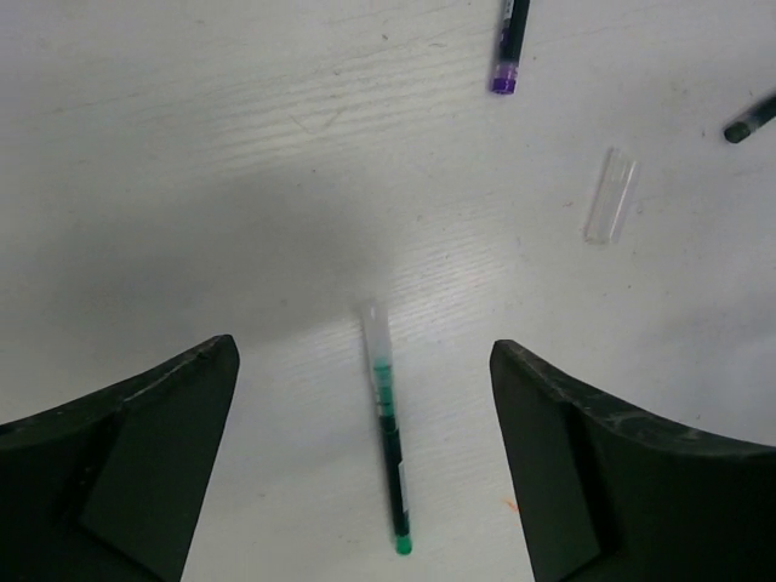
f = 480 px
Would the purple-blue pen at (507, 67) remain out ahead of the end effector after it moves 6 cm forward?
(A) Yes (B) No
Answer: A
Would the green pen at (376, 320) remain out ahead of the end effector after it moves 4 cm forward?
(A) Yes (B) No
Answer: A
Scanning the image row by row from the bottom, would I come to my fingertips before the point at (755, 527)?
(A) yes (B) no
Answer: B
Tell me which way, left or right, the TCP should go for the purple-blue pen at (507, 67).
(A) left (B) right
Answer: B
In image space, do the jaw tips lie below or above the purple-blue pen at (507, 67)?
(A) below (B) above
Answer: A
